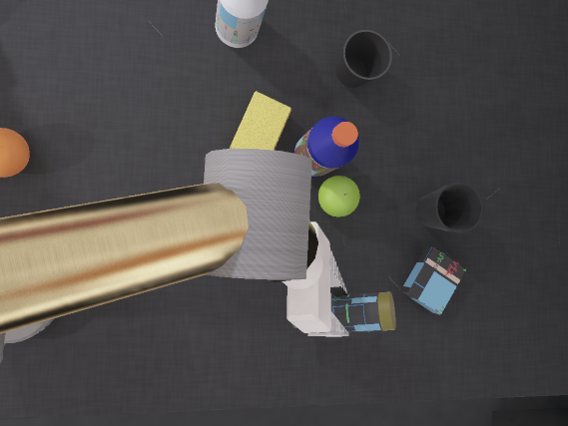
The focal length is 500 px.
1. Looking at this photo, would you say the bottle at pixel (328, 145) is nearer to the camera than the box at pixel (433, 279)? (Y/N)
Y
2. Okay, the sponge at pixel (262, 124) versus point (88, 271): which one's closer to the camera?
point (88, 271)
3. Depth to the cup at pixel (363, 58), please. A rough figure will do.
32 in
4. How far into the scene is point (164, 227), counting from the camera? A rough figure will do.
14 in
5. the depth at point (43, 114)? A rough figure will do.
29 in
6. I want to know how far point (299, 145) is from the camera. A rough figure will do.
29 in
7. Camera distance of point (566, 49)? A rough figure will do.
35 in
8. Tell me if point (398, 74) is nearer to the camera than 20 in. (Y/N)
N
